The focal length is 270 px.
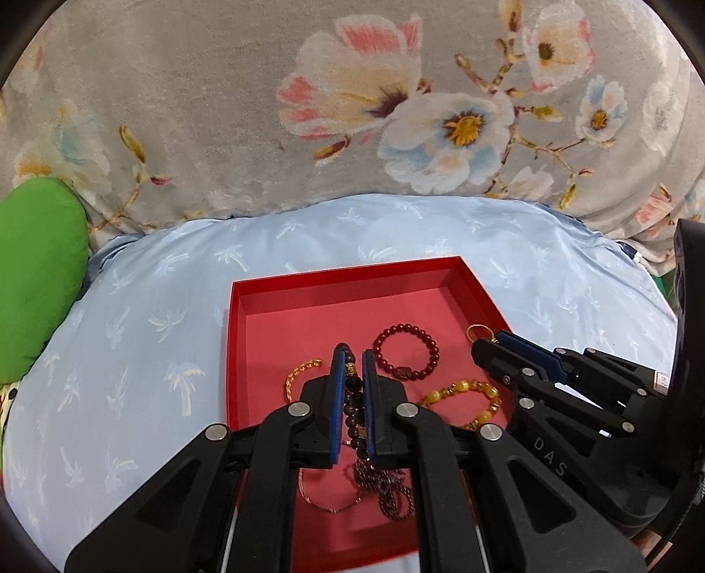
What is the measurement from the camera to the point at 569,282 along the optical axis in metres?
0.327

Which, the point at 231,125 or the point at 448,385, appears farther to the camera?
the point at 231,125

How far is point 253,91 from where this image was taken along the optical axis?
0.799ft

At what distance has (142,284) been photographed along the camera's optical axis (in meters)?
0.263

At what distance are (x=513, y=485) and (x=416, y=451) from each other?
0.028m

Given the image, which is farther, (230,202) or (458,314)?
(230,202)

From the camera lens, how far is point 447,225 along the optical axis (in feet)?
1.148

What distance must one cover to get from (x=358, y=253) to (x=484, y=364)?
0.675 ft

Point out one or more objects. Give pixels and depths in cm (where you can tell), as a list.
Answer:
- grey floral blanket [353,110]: 29.3 cm
- thin gold bangle [326,503]
- dark beaded bracelet [353,397]
- green cushion [35,282]
- dark red bead bracelet [408,353]
- light blue cloth [146,353]: 21.4 cm

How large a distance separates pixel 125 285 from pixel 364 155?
375 mm

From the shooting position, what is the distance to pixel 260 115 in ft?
0.896

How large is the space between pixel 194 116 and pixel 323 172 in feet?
0.667

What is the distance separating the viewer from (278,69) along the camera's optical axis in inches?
8.91

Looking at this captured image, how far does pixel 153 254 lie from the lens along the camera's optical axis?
0.293m

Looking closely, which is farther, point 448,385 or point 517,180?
point 517,180

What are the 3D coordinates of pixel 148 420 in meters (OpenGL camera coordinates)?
(-0.184, -0.121, -0.169)

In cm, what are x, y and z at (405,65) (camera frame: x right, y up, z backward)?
(6.3, 26.5, -24.2)

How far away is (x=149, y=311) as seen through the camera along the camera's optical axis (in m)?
0.245
